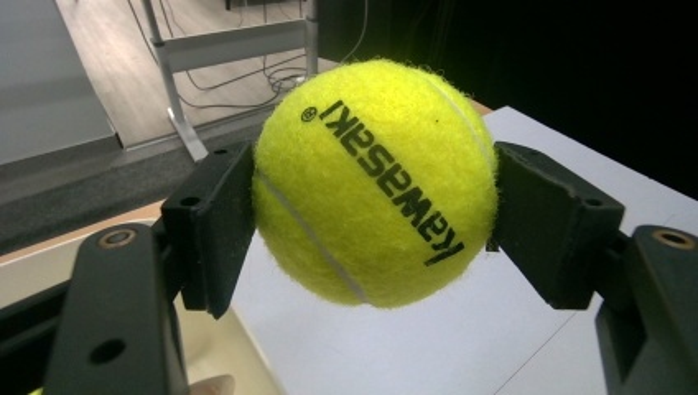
**Judge whether pixel column 560, row 195 lies more than 3.8cm away from the camera. (Y/N)**
Y

**Between pixel column 283, row 246 and pixel column 78, row 144, what's closest to the camera?**
pixel column 283, row 246

**Looking at this photo, would you say pixel column 438, row 17 is nearer to the camera than pixel column 41, row 229? (Y/N)**
N

**Checking: how far is pixel column 354, row 132 from my camera right now? Roughly is fine.**
9cm

